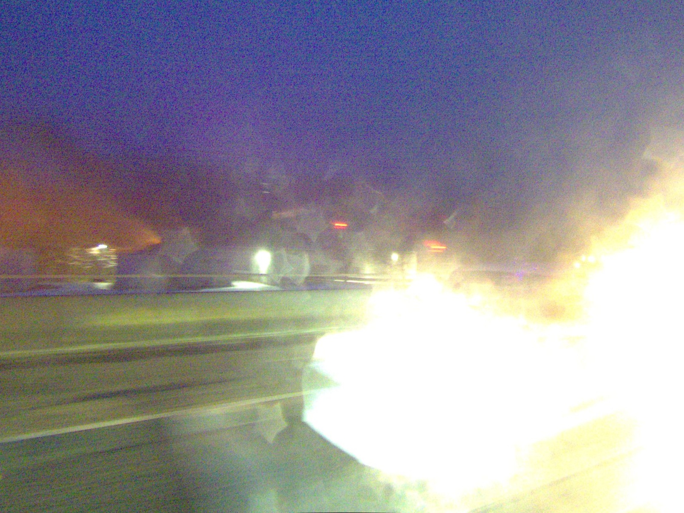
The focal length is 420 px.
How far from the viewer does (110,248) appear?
39.2 metres

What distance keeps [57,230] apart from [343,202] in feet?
117

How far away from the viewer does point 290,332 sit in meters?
8.13

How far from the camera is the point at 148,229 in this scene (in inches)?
1721

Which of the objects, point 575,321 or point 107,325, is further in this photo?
point 107,325

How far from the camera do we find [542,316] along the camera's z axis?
3.40 m

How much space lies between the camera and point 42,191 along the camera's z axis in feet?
128

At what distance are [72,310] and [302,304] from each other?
3.88 metres

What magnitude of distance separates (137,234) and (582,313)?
4307 cm

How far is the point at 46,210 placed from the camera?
136 feet

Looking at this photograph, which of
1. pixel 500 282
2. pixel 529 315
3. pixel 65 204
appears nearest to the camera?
pixel 529 315

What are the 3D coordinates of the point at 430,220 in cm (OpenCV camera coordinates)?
(248, -96, 1176)

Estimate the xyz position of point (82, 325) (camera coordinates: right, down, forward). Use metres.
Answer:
(-4.04, 1.04, 6.61)

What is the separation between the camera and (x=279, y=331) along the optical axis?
809 cm

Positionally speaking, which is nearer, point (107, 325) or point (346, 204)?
point (107, 325)

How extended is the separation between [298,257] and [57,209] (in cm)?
2304

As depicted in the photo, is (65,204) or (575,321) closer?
(575,321)

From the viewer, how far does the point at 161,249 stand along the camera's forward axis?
33.8 metres

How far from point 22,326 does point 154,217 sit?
3802 centimetres

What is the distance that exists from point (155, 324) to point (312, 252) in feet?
195

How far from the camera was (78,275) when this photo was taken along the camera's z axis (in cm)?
710

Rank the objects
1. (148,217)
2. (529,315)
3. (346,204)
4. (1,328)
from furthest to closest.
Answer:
(148,217) > (346,204) > (1,328) > (529,315)

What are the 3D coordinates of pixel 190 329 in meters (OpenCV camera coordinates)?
(-2.62, 1.22, 7.34)
